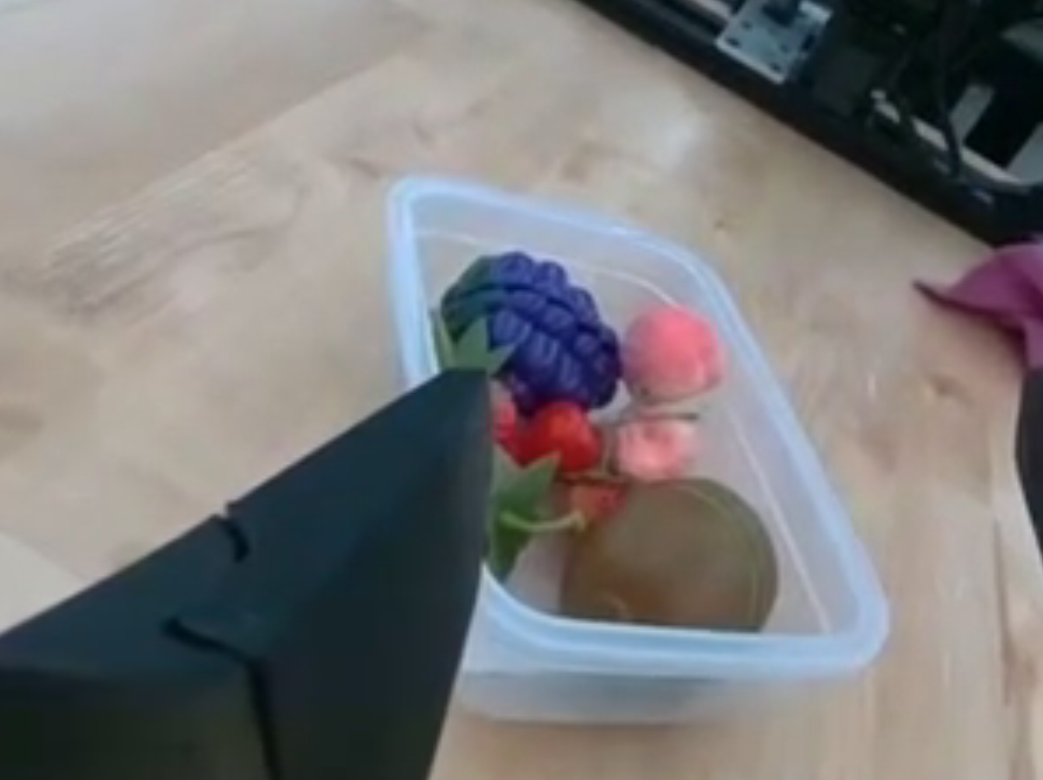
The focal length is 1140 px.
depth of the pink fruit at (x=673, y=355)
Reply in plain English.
Somewhere near 35.2 cm.
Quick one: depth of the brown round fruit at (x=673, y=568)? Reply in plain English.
Its depth is about 27.5 cm.
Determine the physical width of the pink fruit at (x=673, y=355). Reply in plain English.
Probably around 3.2 cm.
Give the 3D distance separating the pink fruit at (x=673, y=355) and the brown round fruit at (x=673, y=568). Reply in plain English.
Estimated: 8.8 cm.
